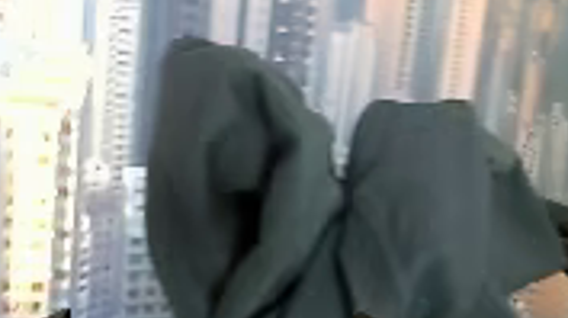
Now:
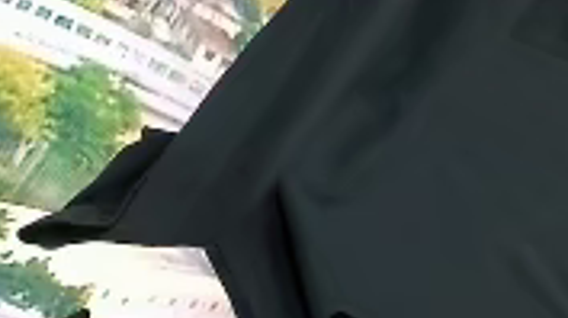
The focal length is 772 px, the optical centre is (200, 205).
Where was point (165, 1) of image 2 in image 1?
out of view
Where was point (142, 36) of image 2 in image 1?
out of view
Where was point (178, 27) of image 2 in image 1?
out of view
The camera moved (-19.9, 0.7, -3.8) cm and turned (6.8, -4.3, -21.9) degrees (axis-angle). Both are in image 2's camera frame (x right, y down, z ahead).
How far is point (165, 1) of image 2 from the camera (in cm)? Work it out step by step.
Match in image 1: out of view, so can't triangulate
Depth by eye ~ 29.5 cm
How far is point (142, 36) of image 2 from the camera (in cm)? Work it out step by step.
Match in image 1: out of view, so can't triangulate
Depth by eye ~ 29.4 cm
